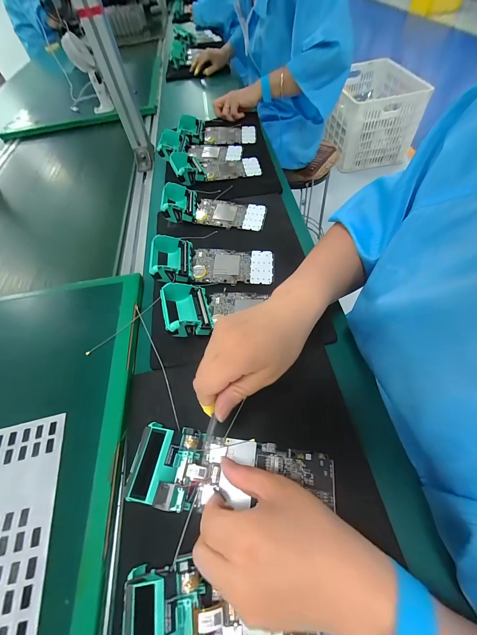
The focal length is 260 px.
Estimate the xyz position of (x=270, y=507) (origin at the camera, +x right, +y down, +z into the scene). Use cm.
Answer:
(2.3, 13.5, 18.4)

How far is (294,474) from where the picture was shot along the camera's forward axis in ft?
0.838

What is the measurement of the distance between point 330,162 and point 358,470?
1067 millimetres

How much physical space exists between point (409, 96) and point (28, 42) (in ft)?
6.864

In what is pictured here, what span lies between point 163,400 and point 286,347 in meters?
0.169

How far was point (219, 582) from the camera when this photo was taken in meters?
0.166

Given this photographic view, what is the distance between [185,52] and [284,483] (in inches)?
54.94

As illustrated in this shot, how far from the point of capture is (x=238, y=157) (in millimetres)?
603

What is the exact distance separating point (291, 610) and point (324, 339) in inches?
10.02

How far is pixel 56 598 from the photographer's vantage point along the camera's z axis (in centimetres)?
21.7

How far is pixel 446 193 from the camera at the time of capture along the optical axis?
0.617 ft

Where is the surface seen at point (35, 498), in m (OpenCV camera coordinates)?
(-0.202, 0.180, 0.257)

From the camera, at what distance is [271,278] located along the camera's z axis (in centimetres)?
39.8

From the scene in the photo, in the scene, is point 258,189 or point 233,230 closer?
point 233,230

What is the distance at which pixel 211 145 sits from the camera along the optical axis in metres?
0.620

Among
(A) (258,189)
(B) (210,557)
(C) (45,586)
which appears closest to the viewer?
(B) (210,557)

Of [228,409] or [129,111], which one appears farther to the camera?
[129,111]

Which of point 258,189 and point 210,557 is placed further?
point 258,189

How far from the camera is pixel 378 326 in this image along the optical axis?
0.804ft

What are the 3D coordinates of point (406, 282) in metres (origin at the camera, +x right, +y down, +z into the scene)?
(0.145, -0.030, 0.224)

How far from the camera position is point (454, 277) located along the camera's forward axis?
0.187 m

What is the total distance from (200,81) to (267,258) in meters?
0.916

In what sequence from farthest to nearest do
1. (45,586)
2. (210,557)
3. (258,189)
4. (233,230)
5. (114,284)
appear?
(258,189) > (233,230) > (114,284) > (45,586) > (210,557)
